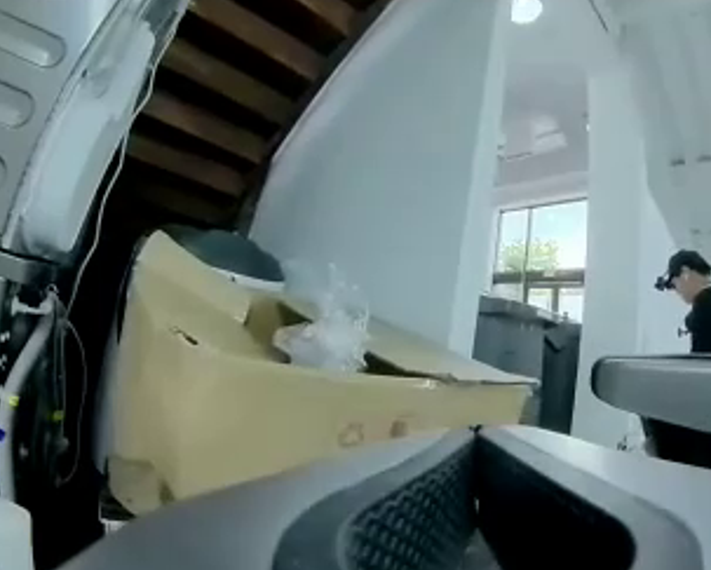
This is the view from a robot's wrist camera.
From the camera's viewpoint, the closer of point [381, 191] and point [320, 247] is point [381, 191].
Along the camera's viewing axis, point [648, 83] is 5.0ft out.
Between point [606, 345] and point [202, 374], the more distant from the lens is point [606, 345].
